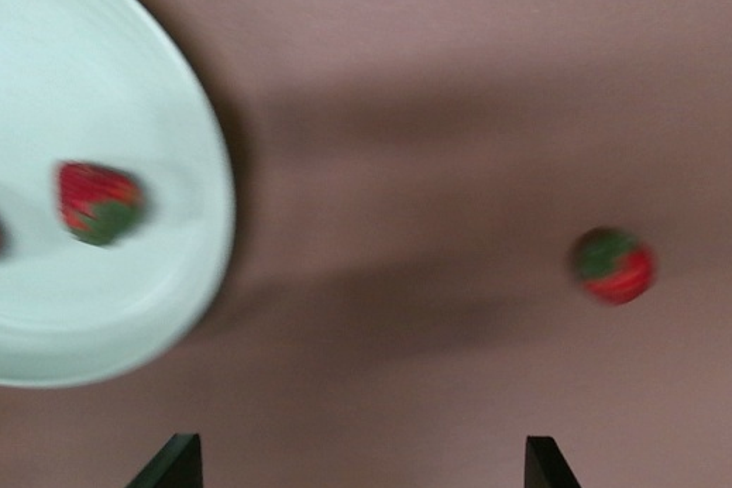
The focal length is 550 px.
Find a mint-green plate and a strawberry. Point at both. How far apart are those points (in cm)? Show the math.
Mint-green plate: pixel (61, 71), depth ≈ 21.8 cm
Strawberry: pixel (102, 199), depth ≈ 21.7 cm
Gap across the image ≈ 5.4 cm
Depth gap = 21.8 − 21.7 = 0.1 cm
Straight-line distance = √(gap across the image² + depth gap²) = √(5.4² + 0.1²) = 5.4 cm
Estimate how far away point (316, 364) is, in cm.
27.5
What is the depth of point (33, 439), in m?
0.292
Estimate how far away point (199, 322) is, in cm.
26.6
